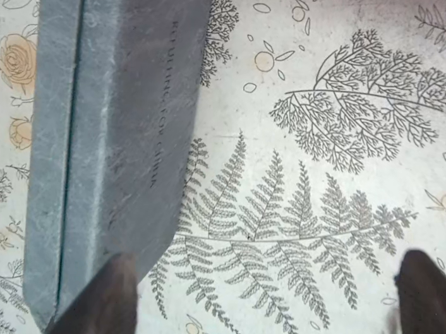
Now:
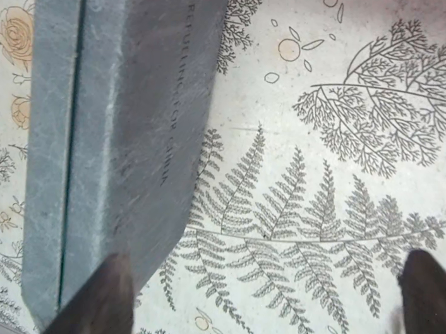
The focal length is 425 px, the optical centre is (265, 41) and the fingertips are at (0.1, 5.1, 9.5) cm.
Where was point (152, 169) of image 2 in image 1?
[142, 171]
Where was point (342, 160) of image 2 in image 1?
[316, 159]
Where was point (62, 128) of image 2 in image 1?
[61, 132]
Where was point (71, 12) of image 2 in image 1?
[70, 29]
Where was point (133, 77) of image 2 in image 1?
[124, 84]
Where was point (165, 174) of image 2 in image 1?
[154, 177]
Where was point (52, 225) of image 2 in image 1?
[52, 223]
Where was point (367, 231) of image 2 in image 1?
[341, 225]
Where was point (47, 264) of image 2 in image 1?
[46, 262]
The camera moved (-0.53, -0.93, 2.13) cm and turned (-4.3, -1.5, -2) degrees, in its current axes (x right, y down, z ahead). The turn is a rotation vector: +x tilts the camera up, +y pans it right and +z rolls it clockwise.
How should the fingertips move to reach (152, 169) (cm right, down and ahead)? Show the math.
Match in image 1: (142, 171)
Lens distortion: small
Without the rotation = (142, 171) rotated by (4.3, 1.5, 2) degrees = (152, 132)
Shift in y = 132 - 169 = -37 px
Pixels from centre = 132 - 41 = 91 px
Depth = (focal length × move down - pixels from centre × move ahead) / shift = (425 × (-0.93) - 91 × 2.13) / (-37) = (-395.25 - 193.83) / (-37) = -589.08 / (-37) = 15.9 cm
Right of the camera ≈ -4.2 cm
Down from the camera ≈ 4.5 cm
Offset = (right, down, depth) - fingertips = (-4.2, 4.5, 15.9) - (0.1, 5.1, 9.5) = (-4.3, -0.6, 6.4) cm
Would the fingertips close on that exact spot? no
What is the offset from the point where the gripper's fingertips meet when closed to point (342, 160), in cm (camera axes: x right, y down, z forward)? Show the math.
Match in image 1: (316, 159)
Lens distortion: small
Without the rotation = (316, 159) rotated by (4.3, 1.5, 2) degrees = (323, 127)
Shift in y = 127 - 160 = -33 px
Pixels from centre = 127 - 41 = 86 px
Depth = (focal length × move down - pixels from centre × move ahead) / shift = (425 × (-0.93) - 86 × 2.13) / (-33) = (-395.25 - 183.18) / (-33) = -578.43 / (-33) = 17.5 cm
Right of the camera ≈ 3.2 cm
Down from the camera ≈ 4.6 cm
Offset = (right, down, depth) - fingertips = (3.2, 4.6, 17.5) - (0.1, 5.1, 9.5) = (3.1, -0.5, 8.0) cm
Would the fingertips close on that exact spot? no
